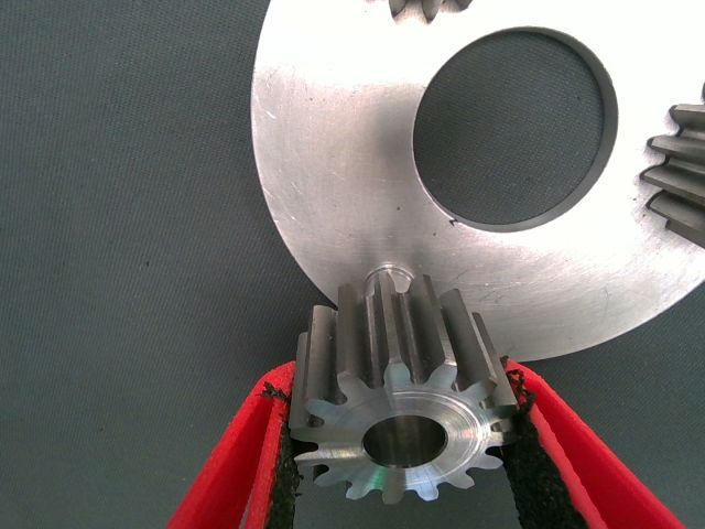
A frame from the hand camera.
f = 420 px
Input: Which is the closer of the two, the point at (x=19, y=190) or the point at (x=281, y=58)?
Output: the point at (x=281, y=58)
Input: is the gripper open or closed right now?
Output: closed around something
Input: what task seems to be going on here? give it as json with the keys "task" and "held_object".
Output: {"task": "placing a gear on or removing it from a round metal plate", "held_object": "metal gear"}
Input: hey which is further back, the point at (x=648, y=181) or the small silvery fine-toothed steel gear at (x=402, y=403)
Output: the point at (x=648, y=181)
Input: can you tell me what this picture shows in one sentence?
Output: a gripper with red fingers is holding a metal gear over a round silver plate with a big hole in the middle, and parts of other gears show at the edges.
